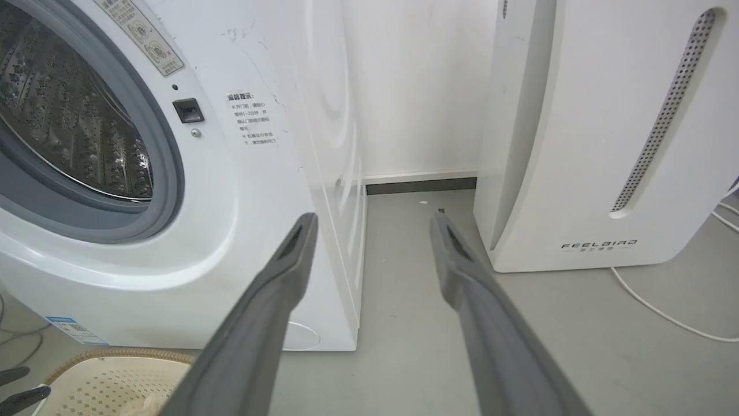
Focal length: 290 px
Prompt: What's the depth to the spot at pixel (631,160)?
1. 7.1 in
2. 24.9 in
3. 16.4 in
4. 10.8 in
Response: 3.

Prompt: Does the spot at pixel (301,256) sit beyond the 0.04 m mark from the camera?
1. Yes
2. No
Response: 1.

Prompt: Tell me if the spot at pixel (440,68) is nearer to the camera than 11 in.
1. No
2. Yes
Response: 1.

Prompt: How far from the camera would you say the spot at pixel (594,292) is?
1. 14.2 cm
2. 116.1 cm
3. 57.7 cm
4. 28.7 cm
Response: 3.

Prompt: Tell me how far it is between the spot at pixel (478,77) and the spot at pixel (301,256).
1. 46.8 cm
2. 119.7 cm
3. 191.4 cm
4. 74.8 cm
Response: 4.

